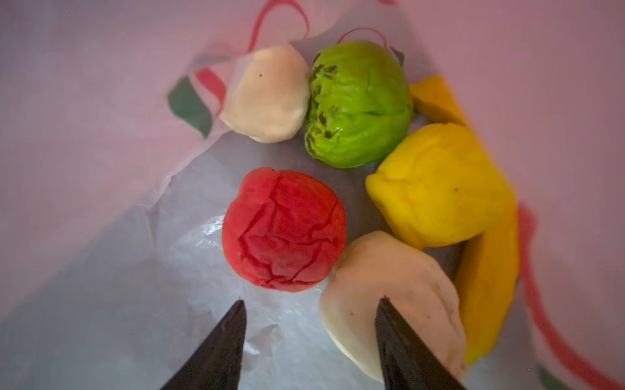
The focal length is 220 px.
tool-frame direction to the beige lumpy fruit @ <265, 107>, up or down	up
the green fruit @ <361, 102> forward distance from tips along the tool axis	2.9 inches
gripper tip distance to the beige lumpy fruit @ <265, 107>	4.5 inches
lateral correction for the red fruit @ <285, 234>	left
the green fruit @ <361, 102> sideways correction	1.3 inches right
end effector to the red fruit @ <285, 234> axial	1.4 inches
